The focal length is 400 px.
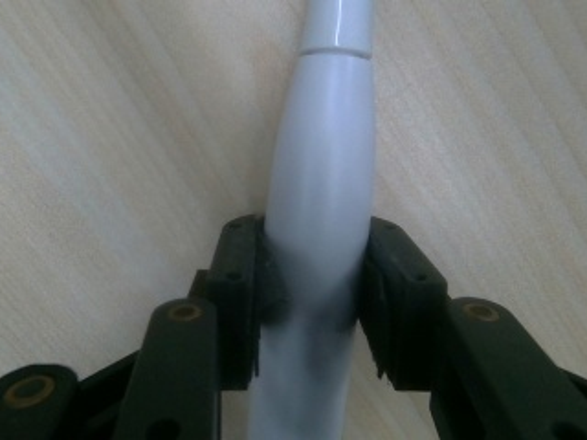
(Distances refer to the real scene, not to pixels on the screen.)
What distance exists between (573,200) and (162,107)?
0.117 m

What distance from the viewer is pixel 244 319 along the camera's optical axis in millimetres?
71

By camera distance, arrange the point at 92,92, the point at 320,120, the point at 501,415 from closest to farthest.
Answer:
the point at 501,415
the point at 320,120
the point at 92,92

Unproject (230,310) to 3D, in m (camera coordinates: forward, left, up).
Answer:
(0.071, 0.011, -0.016)

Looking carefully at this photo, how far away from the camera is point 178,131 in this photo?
105mm

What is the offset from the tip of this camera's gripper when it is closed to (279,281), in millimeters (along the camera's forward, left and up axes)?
(-26, 5, -7)

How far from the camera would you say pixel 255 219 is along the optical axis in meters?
0.111

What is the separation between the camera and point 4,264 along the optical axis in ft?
0.360

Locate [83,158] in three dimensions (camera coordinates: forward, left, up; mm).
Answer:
(105, 57, 17)

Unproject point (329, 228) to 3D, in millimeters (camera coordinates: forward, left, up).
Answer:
(82, -7, -2)

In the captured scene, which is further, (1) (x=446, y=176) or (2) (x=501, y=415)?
(1) (x=446, y=176)

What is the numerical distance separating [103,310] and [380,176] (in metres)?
0.089

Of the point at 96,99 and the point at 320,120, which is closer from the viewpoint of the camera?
the point at 320,120

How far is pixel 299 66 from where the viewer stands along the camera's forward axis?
80mm

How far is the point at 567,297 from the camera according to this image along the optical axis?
12.4 centimetres

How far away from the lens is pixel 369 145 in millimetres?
83

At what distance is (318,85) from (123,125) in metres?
0.056

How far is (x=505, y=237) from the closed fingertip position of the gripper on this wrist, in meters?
0.059

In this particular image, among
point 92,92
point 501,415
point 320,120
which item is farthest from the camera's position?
point 92,92

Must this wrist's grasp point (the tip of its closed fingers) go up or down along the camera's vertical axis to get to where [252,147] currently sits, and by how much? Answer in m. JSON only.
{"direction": "up", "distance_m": 0.026}

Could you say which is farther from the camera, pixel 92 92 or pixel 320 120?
pixel 92 92

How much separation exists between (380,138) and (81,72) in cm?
8.0

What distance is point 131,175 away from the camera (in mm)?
107

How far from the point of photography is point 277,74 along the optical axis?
0.339ft

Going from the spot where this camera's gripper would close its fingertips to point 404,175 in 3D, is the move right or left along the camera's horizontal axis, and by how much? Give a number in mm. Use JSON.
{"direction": "right", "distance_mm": 28}

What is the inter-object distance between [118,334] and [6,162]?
0.058 meters
